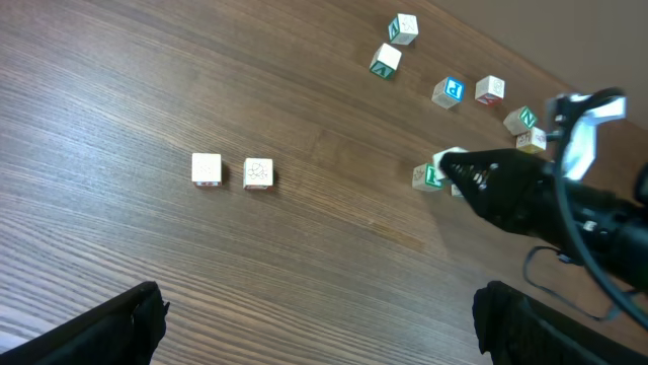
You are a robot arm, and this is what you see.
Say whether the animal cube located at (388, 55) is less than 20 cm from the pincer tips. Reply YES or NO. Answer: NO
